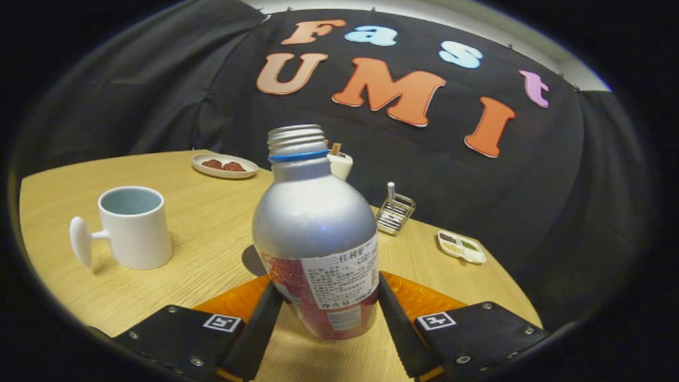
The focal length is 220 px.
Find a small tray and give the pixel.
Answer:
(461, 247)

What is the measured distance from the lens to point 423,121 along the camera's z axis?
73.5cm

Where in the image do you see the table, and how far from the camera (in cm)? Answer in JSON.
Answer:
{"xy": [203, 244], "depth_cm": 25.9}

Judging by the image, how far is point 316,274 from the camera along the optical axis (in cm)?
9.6

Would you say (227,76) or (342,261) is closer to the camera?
(342,261)

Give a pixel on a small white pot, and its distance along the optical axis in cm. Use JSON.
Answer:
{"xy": [341, 164], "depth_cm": 55.0}

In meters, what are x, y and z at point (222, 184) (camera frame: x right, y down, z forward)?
(-0.293, -0.021, 0.499)

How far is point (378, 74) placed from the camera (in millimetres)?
723

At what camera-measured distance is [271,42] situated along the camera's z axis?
772 mm

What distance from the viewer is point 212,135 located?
2.817 feet

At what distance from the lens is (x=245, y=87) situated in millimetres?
842

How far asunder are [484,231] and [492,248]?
0.118 meters

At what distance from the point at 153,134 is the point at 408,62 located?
1103 millimetres

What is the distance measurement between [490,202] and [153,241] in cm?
99.9

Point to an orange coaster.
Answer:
[424, 299]

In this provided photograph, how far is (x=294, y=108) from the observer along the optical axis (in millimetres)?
837

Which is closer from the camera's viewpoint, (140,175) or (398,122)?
(140,175)

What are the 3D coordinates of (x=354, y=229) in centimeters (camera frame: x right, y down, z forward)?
(0.7, 2.1, 10.2)

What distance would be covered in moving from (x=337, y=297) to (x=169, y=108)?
3.407 ft

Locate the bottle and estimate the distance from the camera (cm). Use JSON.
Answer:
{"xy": [317, 238], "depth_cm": 9.4}

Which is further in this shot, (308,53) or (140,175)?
(308,53)

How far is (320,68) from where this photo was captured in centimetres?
76.6
